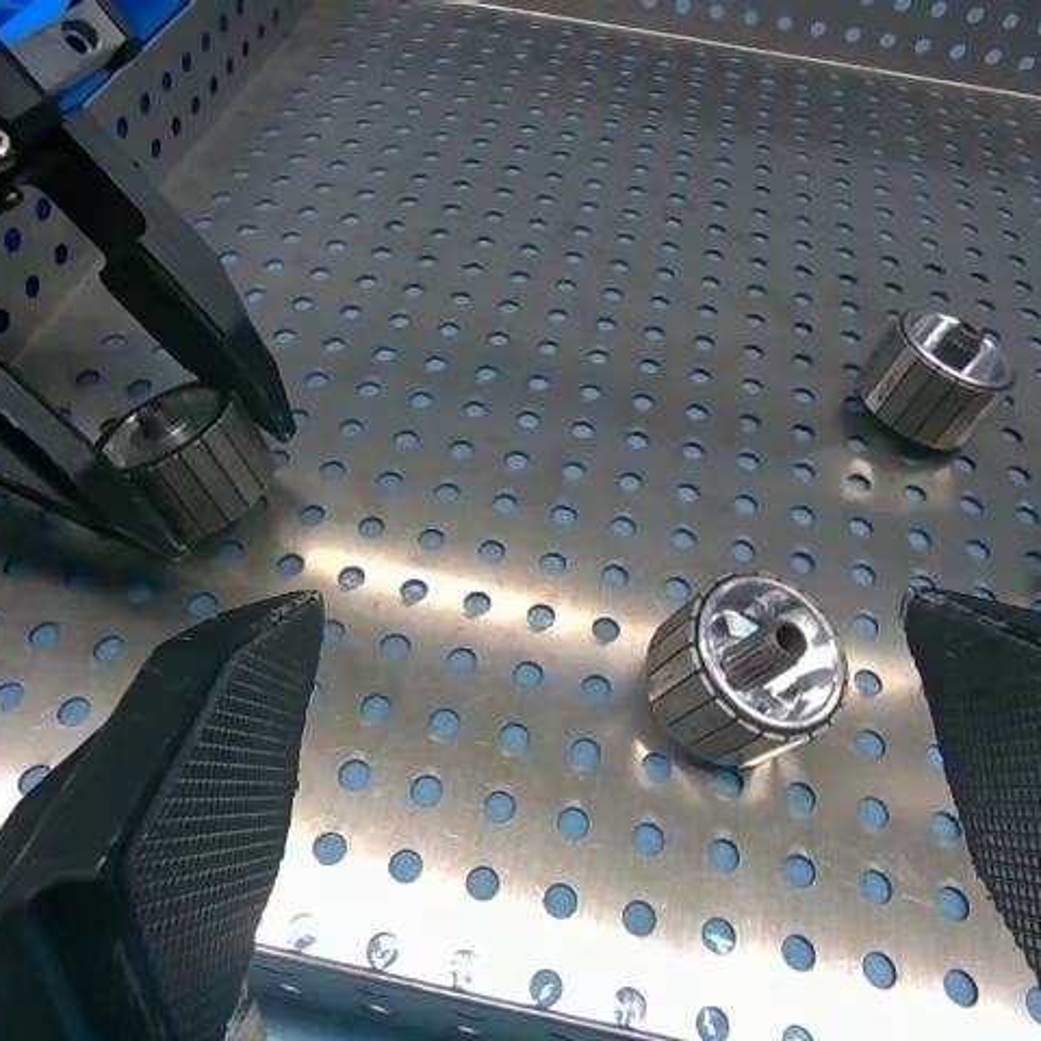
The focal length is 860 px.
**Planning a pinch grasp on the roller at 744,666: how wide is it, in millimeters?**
approximately 43 millimeters

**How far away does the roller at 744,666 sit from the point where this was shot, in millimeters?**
approximately 172 millimeters

